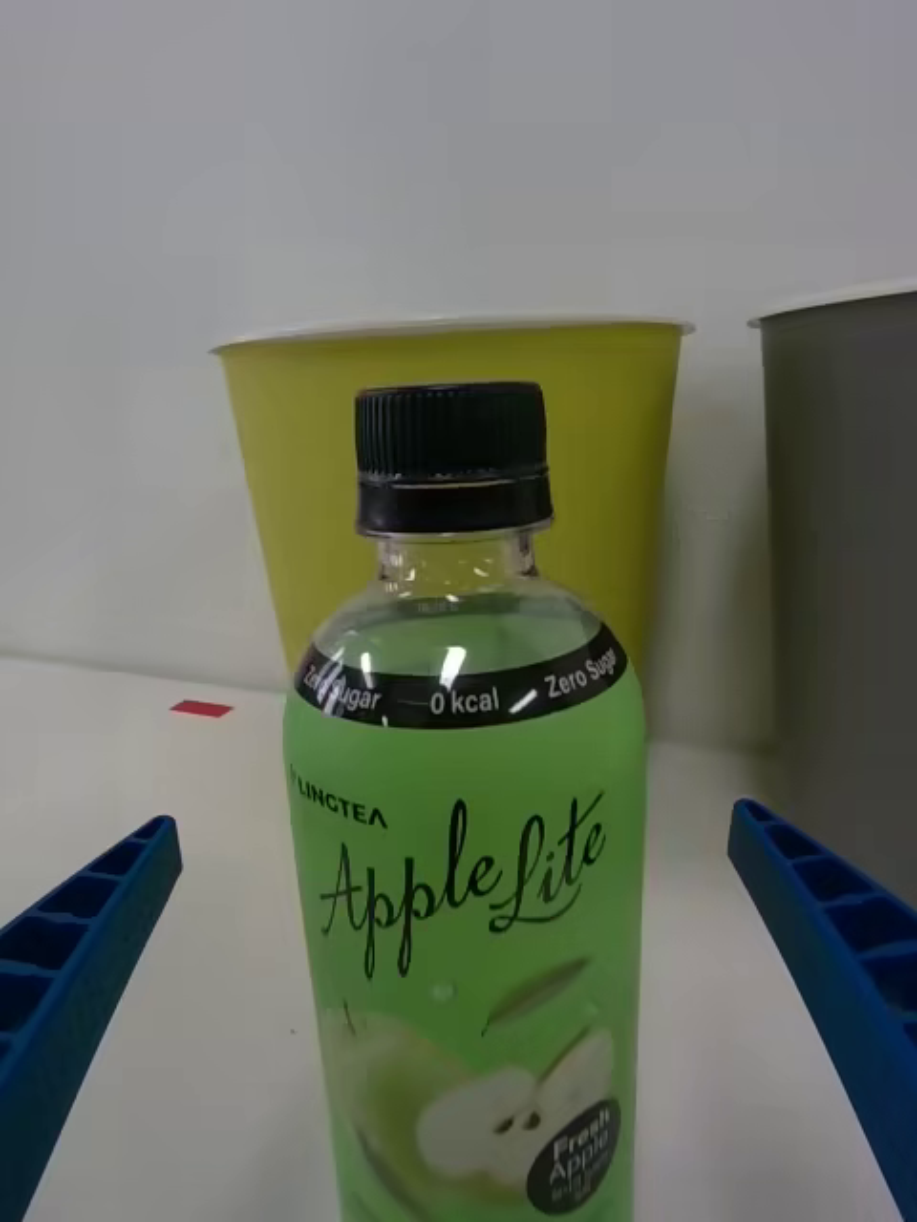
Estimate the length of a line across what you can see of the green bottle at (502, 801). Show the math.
Actual size ≈ 5.6 cm
Edge pixels: (291, 801), (642, 801)
Size in pixels = 642 − 291 = 351 px
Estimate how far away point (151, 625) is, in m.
0.578
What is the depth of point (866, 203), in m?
0.328
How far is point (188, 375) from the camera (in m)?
0.488
